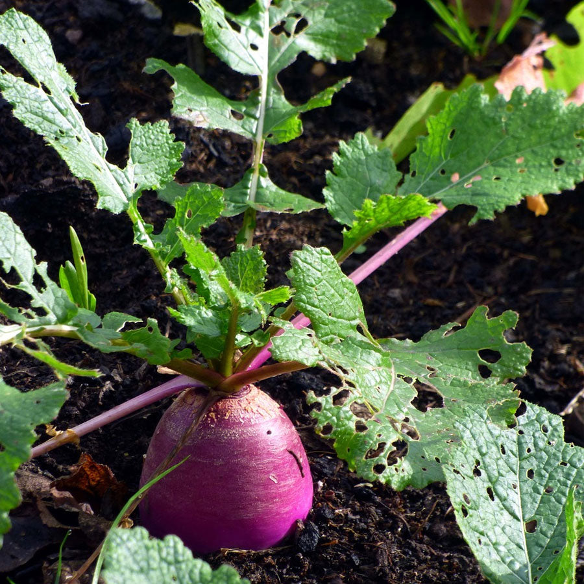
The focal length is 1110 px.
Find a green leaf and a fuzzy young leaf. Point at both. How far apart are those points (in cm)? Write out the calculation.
Green leaf: at (394, 377), depth ~ 50.8 cm
Fuzzy young leaf: at (383, 217), depth ~ 53.3 cm
Offset in the image plane ~ 7.5 cm
Depth offset = 53.3 - 50.8 = 2.5 cm
Distance = sqrt(offset in the image plane**2 + depth offset**2) = sqrt(7.5**2 + 2.5**2) = 7.9 cm
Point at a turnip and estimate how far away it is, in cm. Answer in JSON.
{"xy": [228, 474], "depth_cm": 50.4}
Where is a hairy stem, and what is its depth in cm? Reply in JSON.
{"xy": [117, 413], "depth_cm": 51.3}
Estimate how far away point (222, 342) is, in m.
0.507
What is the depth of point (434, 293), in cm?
70.2
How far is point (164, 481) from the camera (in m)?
0.510
